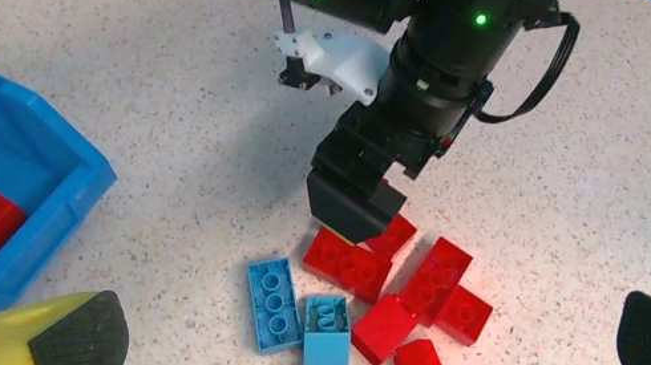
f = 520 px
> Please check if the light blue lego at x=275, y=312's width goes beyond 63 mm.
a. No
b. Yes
a
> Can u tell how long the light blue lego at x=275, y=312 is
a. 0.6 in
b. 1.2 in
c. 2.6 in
c
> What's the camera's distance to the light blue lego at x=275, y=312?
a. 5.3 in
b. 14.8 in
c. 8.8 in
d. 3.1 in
b
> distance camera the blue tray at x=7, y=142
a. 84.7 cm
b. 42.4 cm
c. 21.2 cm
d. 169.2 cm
b
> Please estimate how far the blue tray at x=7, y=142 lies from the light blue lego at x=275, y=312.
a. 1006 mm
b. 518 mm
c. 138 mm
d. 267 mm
d
